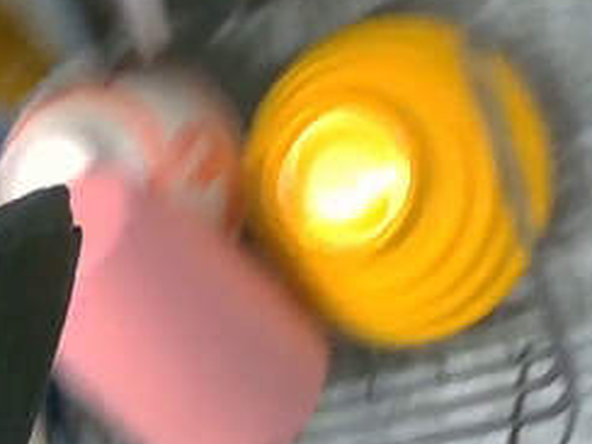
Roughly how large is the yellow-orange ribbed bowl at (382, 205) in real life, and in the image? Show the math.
Real size ≈ 11.9 cm
Edge pixels: (328, 41), (425, 343)
Size in the image = √((425 − 328)² + (343 − 41)²) = 317 px
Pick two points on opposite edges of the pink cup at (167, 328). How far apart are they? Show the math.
Real size ≈ 7.2 cm
Edge pixels: (99, 411), (236, 247)
Size in the image = √((236 − 99)² + (411 − 247)²) = 214 px
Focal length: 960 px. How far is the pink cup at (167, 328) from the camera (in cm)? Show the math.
Distance = focal length × real size ÷ size in the image = 960 × 7.2 ÷ 214 = 32.3 cm
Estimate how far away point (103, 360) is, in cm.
30.6
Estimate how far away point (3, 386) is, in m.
0.123
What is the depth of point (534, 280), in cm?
38.0
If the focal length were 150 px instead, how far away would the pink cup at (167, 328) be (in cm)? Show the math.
Distance = focal length × real size ÷ size in the image = 150 × 7.2 ÷ 214 = 5.0 cm
